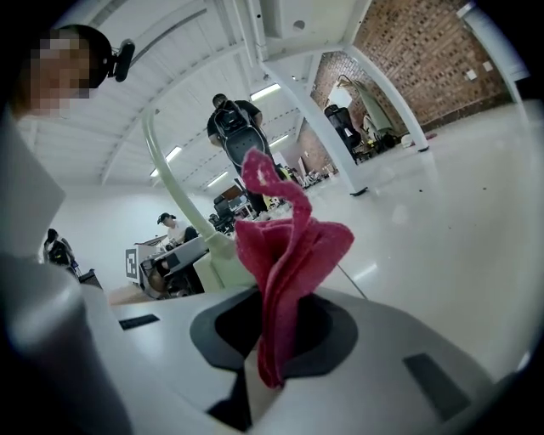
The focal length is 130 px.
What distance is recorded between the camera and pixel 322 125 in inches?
14.59

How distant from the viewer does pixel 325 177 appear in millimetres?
3989

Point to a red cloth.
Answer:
[285,246]

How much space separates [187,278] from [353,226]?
1.105ft

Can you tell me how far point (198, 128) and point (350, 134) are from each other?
361.1 centimetres

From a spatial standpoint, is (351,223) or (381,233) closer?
(381,233)

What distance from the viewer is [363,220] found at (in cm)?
24.2

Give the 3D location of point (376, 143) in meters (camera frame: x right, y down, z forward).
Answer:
(1.639, -1.215, 1.585)

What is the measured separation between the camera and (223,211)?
346.7cm

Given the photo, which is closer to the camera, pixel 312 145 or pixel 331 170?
pixel 331 170

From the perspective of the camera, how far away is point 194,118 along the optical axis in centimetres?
233.6

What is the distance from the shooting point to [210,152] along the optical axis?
13.266ft

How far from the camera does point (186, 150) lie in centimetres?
319.0

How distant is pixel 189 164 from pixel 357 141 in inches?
196.30

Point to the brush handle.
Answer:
(166,170)

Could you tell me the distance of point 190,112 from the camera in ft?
6.94

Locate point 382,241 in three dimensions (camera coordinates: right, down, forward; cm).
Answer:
(15.6, 3.5, 15.2)

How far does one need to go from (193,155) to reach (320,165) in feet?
16.64

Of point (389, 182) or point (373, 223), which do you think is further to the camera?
point (389, 182)
